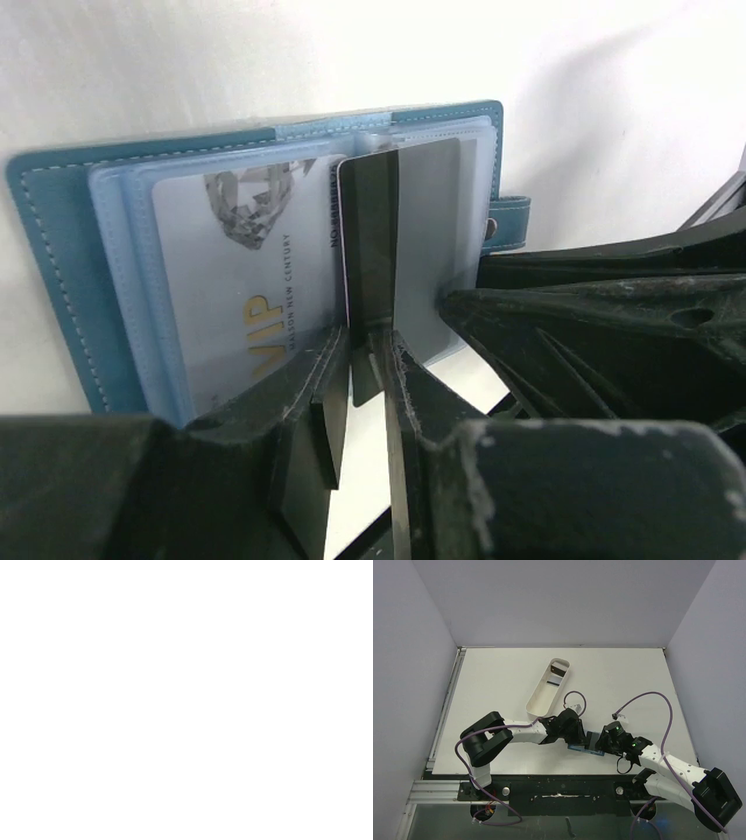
* **the VIP card located at column 246, row 268 horizontal side vs hand:** Left
* **jaw tip to the dark credit card located at column 371, row 234 distance:** 3.3 centimetres
* **sideways alignment to the grey card located at column 437, row 234:** Right 2.5 centimetres
* **gripper advance needed to reach the grey card located at column 437, row 234:** 3.4 centimetres
* **the card holder located at column 53, row 268 horizontal side vs hand:** Left
